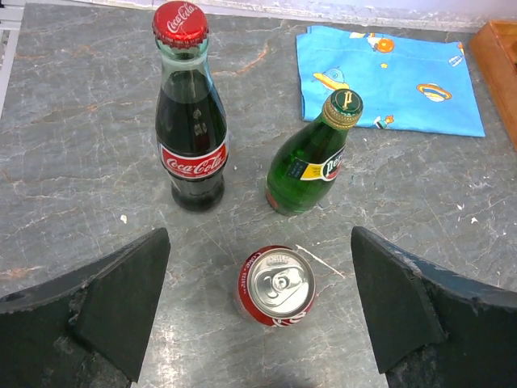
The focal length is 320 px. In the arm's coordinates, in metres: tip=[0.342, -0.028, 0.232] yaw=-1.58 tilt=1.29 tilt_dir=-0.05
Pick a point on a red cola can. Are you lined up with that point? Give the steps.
Red cola can: pixel (277, 282)
Spot straight below the gripper: (240, 273)
Error right in the image ~ 0.028 m
Error up in the image ~ -0.008 m
Image right, in the arm's axes = (cos(yaw), sin(yaw)) = (cos(-1.58), sin(-1.58)) = (-0.009, -1.000)
Image up, in the arm's axes = (-sin(yaw), cos(yaw)) = (1.000, -0.009)
Move = error right * image right + error up * image up = 0.028 * (-0.009, -1.000) + (-0.008) * (1.000, -0.009) = (-0.008, -0.028) m
New position = tip + move = (0.342, -0.028) + (-0.008, -0.028) = (0.334, -0.056) m
Length of the move = sqrt((-0.008)**2 + (-0.028)**2) = 0.029 m
Lined up (within 0.02 m)? 0.029 >= 0.02, so no
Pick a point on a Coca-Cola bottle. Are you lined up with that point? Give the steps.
Coca-Cola bottle: pixel (191, 119)
Spot straight below the gripper: (240, 273)
Error right in the image ~ -0.041 m
Error up in the image ~ 0.086 m
Image right, in the arm's axes = (cos(yaw), sin(yaw)) = (cos(-1.58), sin(-1.58)) = (-0.009, -1.000)
Image up, in the arm's axes = (-sin(yaw), cos(yaw)) = (1.000, -0.009)
Move = error right * image right + error up * image up = -0.041 * (-0.009, -1.000) + 0.086 * (1.000, -0.009) = (0.086, 0.040) m
New position = tip + move = (0.342, -0.028) + (0.086, 0.040) = (0.428, 0.012) m
Length of the move = sqrt(0.086**2 + 0.040**2) = 0.095 m
Lined up (within 0.02 m)? 0.095 >= 0.02, so no
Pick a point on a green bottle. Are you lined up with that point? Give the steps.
Green bottle: pixel (304, 169)
Spot straight below the gripper: (240, 273)
Error right in the image ~ 0.054 m
Error up in the image ~ 0.092 m
Image right, in the arm's axes = (cos(yaw), sin(yaw)) = (cos(-1.58), sin(-1.58)) = (-0.009, -1.000)
Image up, in the arm's axes = (-sin(yaw), cos(yaw)) = (1.000, -0.009)
Move = error right * image right + error up * image up = 0.054 * (-0.009, -1.000) + 0.092 * (1.000, -0.009) = (0.092, -0.055) m
New position = tip + move = (0.342, -0.028) + (0.092, -0.055) = (0.434, -0.083) m
Length of the move = sqrt(0.092**2 + (-0.055)**2) = 0.107 m
Lined up (within 0.02 m)? 0.107 >= 0.02, so no
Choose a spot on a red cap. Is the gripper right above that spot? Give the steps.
Red cap: pixel (180, 24)
Spot straight below the gripper: (240, 273)
Error right in the image ~ -0.043 m
Error up in the image ~ 0.096 m
Image right, in the arm's axes = (cos(yaw), sin(yaw)) = (cos(-1.58), sin(-1.58)) = (-0.009, -1.000)
Image up, in the arm's axes = (-sin(yaw), cos(yaw)) = (1.000, -0.009)
Move = error right * image right + error up * image up = -0.043 * (-0.009, -1.000) + 0.096 * (1.000, -0.009) = (0.096, 0.042) m
New position = tip + move = (0.342, -0.028) + (0.096, 0.042) = (0.438, 0.014) m
Length of the move = sqrt(0.096**2 + 0.042**2) = 0.105 m
Lined up (within 0.02 m)? 0.105 >= 0.02, so no
